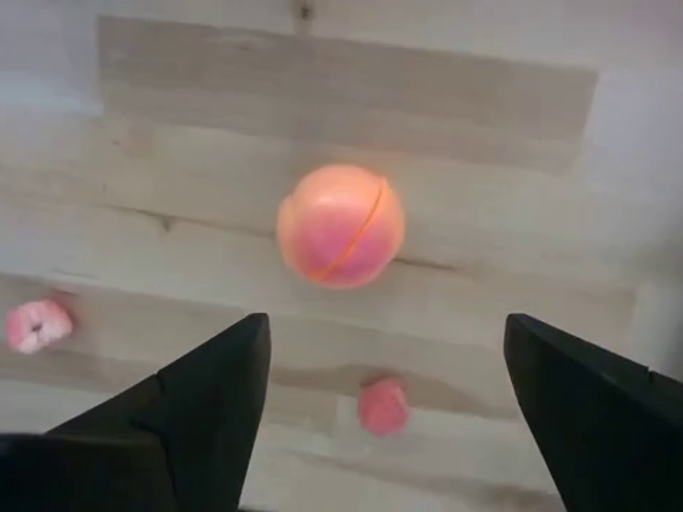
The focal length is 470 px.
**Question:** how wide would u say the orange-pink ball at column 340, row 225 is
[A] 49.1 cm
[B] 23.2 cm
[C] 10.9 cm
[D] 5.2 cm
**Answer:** D

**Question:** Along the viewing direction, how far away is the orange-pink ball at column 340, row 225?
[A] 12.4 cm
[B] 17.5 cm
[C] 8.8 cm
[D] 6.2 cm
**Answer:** B

